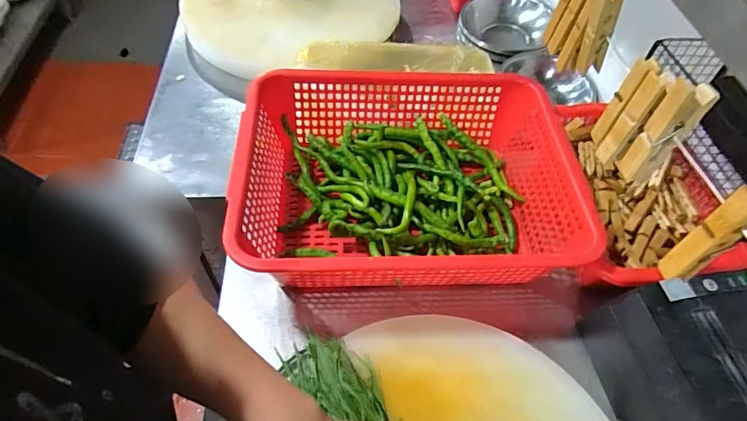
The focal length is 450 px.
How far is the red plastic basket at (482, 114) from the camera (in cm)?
55.9
